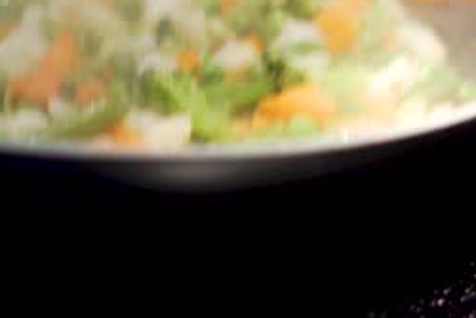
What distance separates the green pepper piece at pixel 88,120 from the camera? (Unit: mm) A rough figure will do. 543
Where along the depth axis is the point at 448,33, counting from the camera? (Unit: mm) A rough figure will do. 636
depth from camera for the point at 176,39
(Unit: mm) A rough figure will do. 612
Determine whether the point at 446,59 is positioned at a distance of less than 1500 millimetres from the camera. yes
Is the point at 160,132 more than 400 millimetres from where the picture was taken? yes
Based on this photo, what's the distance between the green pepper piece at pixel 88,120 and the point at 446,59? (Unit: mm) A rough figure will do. 137
